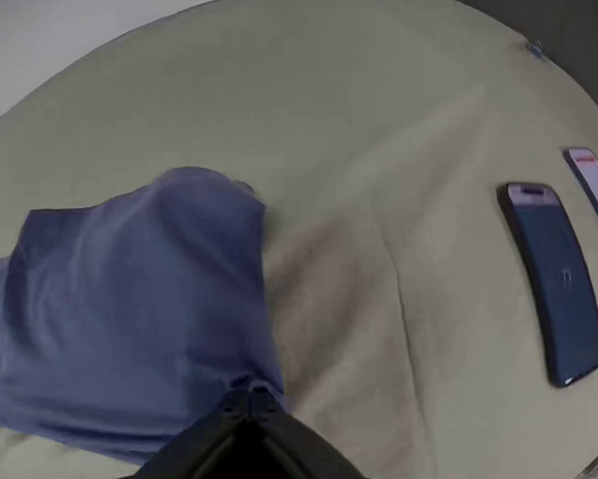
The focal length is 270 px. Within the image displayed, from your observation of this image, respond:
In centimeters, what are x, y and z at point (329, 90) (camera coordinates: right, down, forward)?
(3.2, -14.0, 23.4)

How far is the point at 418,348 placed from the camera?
0.125 metres

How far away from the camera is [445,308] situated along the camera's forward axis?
0.442 feet

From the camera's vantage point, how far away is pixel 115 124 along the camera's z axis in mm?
247

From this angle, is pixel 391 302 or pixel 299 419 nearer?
pixel 299 419

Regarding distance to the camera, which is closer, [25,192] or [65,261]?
[65,261]

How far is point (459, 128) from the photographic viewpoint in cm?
20.5

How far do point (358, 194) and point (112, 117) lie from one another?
0.300m

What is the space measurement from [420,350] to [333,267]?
6.5cm

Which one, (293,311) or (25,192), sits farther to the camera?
(25,192)

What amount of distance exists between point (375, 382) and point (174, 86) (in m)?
0.350

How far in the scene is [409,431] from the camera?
0.104 meters

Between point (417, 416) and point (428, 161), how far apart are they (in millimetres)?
167

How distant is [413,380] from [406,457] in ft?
0.130

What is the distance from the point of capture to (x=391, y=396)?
0.373ft

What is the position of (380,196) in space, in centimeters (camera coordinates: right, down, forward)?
(5.3, -2.8, 17.2)

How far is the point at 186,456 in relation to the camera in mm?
52

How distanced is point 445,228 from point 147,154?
241 mm

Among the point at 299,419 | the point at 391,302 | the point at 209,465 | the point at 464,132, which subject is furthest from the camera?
the point at 464,132

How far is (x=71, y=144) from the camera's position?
0.807ft

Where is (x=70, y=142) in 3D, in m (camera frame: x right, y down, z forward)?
(-0.282, -0.138, 0.249)

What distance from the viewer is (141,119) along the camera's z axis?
24.2 centimetres

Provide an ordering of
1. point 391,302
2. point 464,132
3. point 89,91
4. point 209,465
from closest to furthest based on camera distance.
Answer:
point 209,465 < point 391,302 < point 464,132 < point 89,91
